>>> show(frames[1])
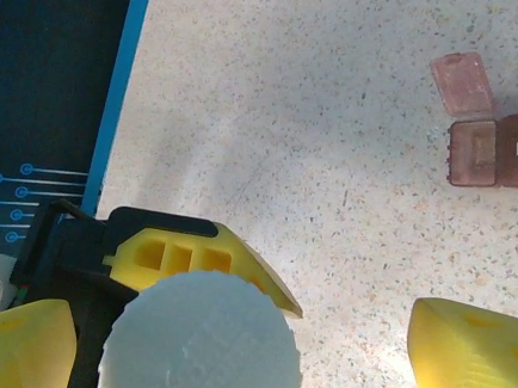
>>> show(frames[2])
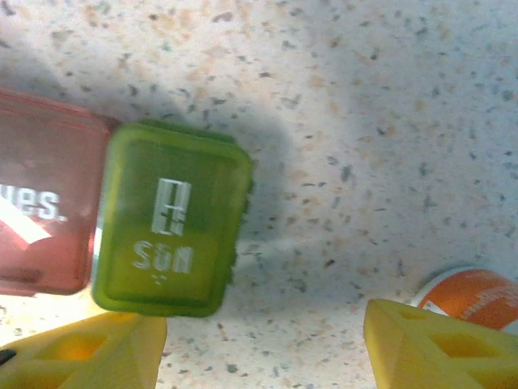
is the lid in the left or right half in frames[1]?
right
